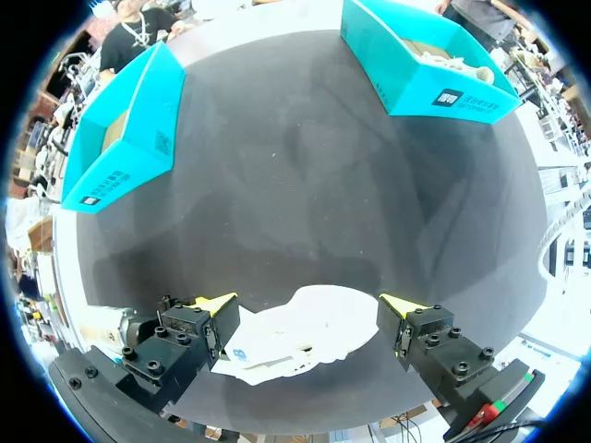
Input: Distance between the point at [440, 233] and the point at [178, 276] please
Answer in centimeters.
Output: 46.2 centimeters
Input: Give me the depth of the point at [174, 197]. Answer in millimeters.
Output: 288 millimeters
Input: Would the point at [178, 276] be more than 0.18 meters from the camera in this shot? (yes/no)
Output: yes
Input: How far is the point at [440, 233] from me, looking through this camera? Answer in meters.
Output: 0.278 meters
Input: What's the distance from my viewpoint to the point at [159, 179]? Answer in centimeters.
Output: 29.0 centimeters
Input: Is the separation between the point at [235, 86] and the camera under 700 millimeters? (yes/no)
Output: yes
